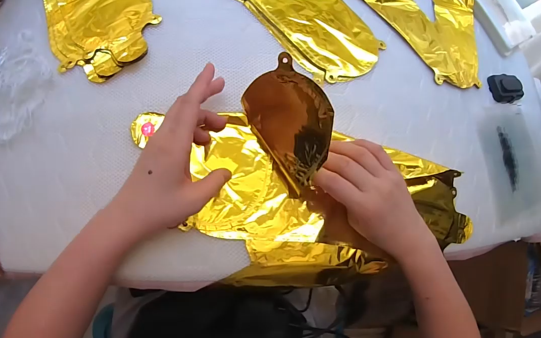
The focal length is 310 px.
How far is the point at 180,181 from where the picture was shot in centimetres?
26.2

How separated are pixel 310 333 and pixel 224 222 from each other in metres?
0.264

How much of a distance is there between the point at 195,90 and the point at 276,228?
0.528 ft

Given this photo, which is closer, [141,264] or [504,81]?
[141,264]

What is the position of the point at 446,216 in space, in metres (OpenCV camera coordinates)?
(0.243, 0.060, 0.376)

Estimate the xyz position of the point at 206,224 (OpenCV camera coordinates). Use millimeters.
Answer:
(-64, 55, 306)

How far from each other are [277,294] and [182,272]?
20.3 centimetres

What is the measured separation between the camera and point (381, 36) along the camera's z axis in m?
0.408

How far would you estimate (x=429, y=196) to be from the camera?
376mm

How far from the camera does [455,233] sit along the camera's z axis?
1.234ft

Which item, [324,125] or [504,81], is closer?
[324,125]

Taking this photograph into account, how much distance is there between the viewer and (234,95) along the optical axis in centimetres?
34.1

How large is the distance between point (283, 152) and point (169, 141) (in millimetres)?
117

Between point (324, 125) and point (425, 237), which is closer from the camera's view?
point (324, 125)

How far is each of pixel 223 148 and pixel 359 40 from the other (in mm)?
242

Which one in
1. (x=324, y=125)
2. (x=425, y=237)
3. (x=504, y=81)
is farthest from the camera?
(x=504, y=81)

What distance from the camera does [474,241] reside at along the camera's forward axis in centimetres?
38.5

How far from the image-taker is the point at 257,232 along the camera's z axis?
31.6cm

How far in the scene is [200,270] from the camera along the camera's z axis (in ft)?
0.997

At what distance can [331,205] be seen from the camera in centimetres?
34.2

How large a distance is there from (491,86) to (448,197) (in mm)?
260

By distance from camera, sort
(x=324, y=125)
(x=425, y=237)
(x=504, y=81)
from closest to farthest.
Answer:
(x=324, y=125)
(x=425, y=237)
(x=504, y=81)

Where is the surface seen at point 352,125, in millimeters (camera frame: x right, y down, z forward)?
(101, -54, 373)
